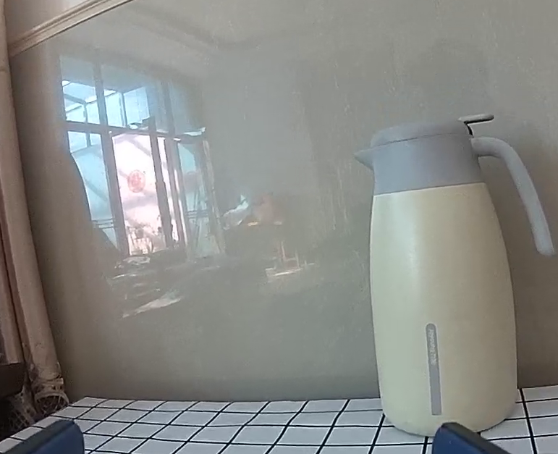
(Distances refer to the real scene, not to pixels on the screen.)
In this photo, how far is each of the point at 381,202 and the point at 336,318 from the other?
0.617 feet

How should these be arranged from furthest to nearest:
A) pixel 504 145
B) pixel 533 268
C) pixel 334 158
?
pixel 334 158, pixel 533 268, pixel 504 145

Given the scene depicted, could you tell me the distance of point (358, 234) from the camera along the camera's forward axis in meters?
0.594

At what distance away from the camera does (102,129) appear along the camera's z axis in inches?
27.85

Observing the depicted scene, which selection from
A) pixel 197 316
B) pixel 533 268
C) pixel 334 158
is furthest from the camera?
pixel 197 316

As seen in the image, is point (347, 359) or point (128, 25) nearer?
point (347, 359)

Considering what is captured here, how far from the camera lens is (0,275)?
2.333 ft

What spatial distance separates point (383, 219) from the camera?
1.518 ft

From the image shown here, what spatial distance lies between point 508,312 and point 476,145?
0.488 feet

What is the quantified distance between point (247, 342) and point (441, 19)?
44.3 centimetres

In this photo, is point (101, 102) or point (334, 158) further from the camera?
point (101, 102)

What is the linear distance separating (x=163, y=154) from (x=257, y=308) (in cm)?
22.8

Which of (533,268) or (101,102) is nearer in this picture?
(533,268)

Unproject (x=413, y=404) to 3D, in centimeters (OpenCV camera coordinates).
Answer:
(11.7, 15.0, 43.7)

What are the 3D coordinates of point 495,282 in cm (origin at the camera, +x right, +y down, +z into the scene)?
(18.5, 4.4, 43.6)

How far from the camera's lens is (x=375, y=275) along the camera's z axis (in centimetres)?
47.3

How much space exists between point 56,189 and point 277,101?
0.352 metres

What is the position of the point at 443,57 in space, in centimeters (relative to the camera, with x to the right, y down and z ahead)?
(17.8, -18.8, 55.3)

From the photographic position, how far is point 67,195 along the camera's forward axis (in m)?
0.733

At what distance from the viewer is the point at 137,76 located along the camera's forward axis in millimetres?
685

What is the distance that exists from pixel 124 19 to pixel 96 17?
0.053 m

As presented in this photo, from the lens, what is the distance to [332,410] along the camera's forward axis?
0.536 metres

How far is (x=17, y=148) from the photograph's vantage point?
73.0 centimetres
